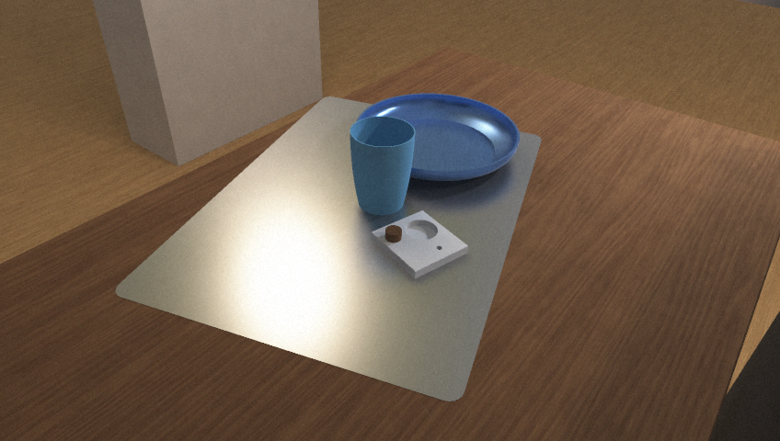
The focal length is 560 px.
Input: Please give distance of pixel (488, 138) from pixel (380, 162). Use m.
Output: 0.283
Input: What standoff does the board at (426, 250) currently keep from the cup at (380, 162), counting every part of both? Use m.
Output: 0.024
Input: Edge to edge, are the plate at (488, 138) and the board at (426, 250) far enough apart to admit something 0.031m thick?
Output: Yes
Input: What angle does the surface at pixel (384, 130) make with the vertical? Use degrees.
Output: 2
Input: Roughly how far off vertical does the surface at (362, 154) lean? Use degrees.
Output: 2
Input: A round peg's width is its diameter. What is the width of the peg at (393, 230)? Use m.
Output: 0.019
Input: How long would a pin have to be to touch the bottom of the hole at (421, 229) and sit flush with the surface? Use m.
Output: 0.009
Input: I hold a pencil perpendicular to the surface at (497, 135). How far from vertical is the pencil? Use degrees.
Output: 29
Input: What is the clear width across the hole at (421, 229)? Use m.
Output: 0.039
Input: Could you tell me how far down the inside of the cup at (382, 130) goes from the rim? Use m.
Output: 0.100
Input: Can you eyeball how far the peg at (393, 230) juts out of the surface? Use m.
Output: 0.011
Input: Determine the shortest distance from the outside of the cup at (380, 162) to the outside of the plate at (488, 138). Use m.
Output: 0.011
